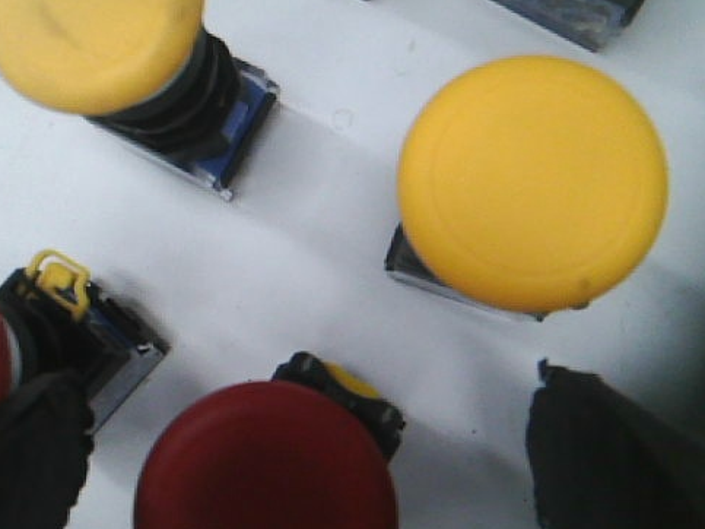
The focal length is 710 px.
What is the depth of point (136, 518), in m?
0.106
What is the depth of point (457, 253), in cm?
10.3
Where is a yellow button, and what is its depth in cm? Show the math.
Pixel: (532, 183)
Endpoints: (399, 184), (666, 184)
Apparent span = 666 - 399 = 267 px
Actual span ≈ 3.7 cm
Depth = focal length * actual span / apparent span = 710 * 3.7 / 267 = 9.8 cm
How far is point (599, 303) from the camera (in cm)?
17.2
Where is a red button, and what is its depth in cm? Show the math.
Pixel: (264, 515)
Endpoints: (136, 510), (396, 510)
Apparent span = 396 - 136 = 260 px
Actual span ≈ 3.8 cm
Depth = focal length * actual span / apparent span = 710 * 3.8 / 260 = 10.4 cm
